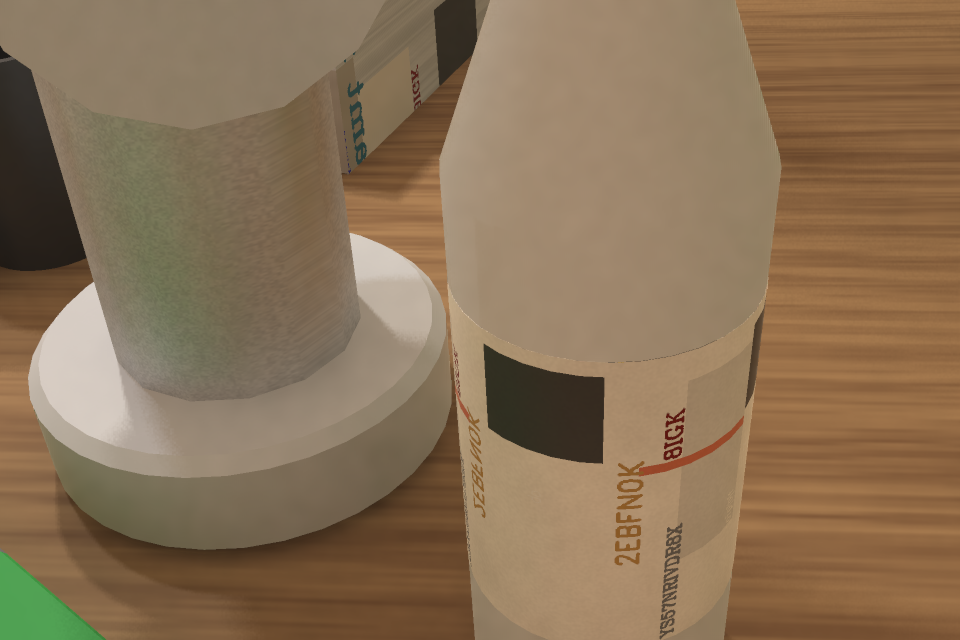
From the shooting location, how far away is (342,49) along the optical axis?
0.837 feet

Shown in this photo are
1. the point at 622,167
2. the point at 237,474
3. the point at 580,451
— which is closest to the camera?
the point at 622,167

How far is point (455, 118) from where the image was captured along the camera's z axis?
7.62 inches

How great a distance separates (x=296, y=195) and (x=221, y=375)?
5.5cm

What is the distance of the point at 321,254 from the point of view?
12.08 inches

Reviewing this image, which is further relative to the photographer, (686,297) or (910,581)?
(910,581)

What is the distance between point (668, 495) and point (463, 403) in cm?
4.3

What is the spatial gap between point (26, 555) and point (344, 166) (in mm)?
227

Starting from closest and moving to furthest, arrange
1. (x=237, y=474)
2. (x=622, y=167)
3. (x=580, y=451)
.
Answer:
1. (x=622, y=167)
2. (x=580, y=451)
3. (x=237, y=474)

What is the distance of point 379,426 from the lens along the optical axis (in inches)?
12.17

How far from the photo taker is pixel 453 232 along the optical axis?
0.644 ft

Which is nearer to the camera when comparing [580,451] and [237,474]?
[580,451]

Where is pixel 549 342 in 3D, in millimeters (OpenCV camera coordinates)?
(12, 4, 190)

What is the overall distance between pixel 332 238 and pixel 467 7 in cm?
29.8

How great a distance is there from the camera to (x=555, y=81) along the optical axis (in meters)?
0.172

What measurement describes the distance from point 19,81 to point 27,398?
10.9 cm

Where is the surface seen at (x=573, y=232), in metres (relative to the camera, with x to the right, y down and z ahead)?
(0.015, -0.014, 0.177)

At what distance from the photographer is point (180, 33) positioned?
0.237m

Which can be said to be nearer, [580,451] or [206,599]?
[580,451]

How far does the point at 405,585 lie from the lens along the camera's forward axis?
11.87 inches

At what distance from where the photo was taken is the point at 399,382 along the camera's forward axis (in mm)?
317

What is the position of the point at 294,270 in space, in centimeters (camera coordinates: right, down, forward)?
(-4.9, -1.3, 30.0)

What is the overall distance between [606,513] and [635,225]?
0.062m
